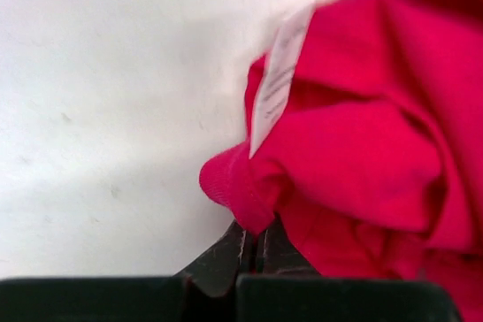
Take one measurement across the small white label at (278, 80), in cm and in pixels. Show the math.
Physical size ~ 1.3 cm
Endpoints: (263, 76), (290, 84)
Size in pixels = sqrt((290 - 263)**2 + (84 - 76)**2) = 28 px
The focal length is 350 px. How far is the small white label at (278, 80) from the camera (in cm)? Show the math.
Depth = focal length * physical size / size in pixels = 350 * 1.3 / 28 = 16.2 cm
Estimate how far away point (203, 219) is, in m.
0.186
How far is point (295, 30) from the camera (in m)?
0.166
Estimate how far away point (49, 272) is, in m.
0.186
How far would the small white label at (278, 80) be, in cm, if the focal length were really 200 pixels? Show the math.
Depth = focal length * physical size / size in pixels = 200 * 1.3 / 28 = 9.3 cm
